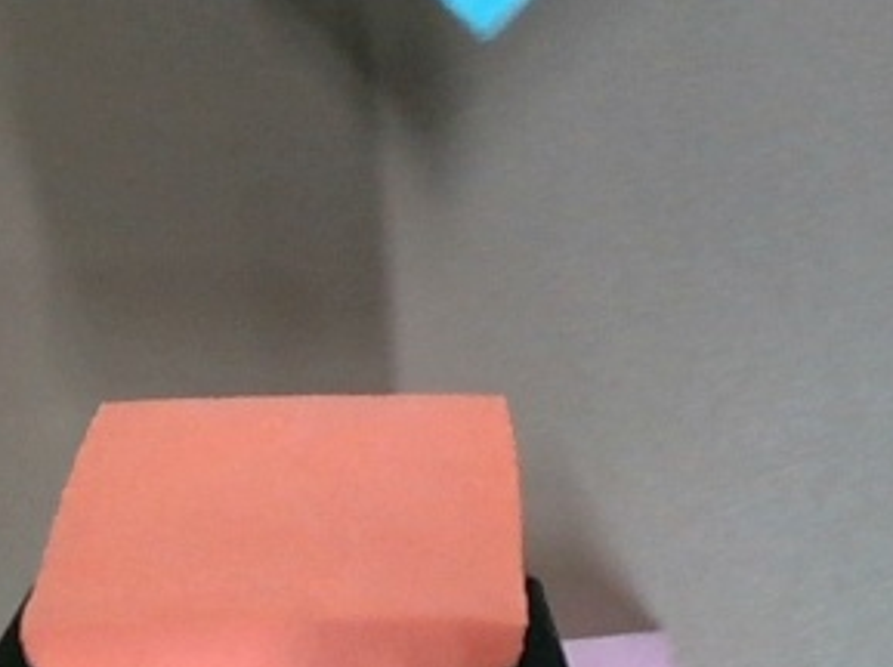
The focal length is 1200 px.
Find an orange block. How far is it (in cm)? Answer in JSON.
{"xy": [273, 625], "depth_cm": 12.9}
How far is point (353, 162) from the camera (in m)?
0.26
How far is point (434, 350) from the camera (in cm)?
26.3
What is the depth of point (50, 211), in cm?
27.0
